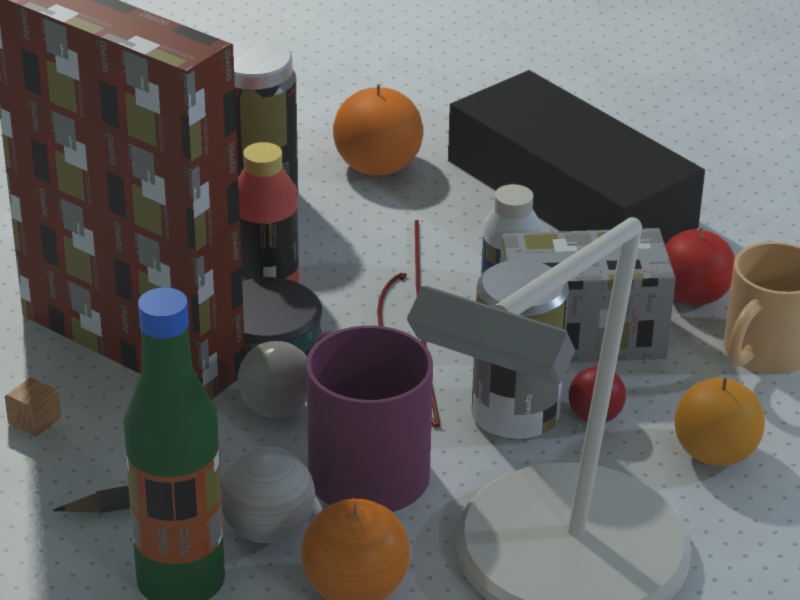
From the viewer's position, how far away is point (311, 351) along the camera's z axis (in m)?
1.470

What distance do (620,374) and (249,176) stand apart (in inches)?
12.88

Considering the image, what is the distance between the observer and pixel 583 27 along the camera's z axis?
6.787ft

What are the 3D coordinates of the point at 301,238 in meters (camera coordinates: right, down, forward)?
(-0.083, -0.052, 1.763)

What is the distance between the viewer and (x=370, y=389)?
1525mm

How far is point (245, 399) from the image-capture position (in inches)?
61.06

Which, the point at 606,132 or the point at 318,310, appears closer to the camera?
the point at 318,310

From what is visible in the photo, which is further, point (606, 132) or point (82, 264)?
point (606, 132)

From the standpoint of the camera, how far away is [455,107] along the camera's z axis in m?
1.825

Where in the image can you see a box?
[572,159]

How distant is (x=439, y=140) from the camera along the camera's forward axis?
1893mm

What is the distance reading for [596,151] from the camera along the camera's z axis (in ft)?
5.800

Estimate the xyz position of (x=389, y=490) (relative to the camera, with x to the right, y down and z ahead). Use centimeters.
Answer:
(-0.7, 13.3, 147.3)

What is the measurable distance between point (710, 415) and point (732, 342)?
97 millimetres

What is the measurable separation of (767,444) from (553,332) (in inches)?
17.75

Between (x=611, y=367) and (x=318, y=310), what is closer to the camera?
(x=611, y=367)

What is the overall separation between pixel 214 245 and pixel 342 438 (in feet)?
0.581

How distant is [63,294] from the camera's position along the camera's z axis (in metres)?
1.620
